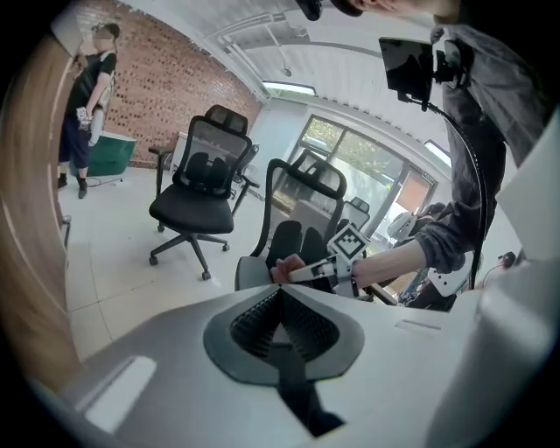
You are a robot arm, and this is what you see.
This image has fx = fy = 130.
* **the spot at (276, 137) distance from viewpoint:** 318 centimetres
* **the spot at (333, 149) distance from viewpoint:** 293 centimetres
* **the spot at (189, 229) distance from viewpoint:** 63 centimetres
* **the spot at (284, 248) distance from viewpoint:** 60 centimetres
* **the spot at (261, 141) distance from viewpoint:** 333 centimetres
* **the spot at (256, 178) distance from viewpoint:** 346 centimetres
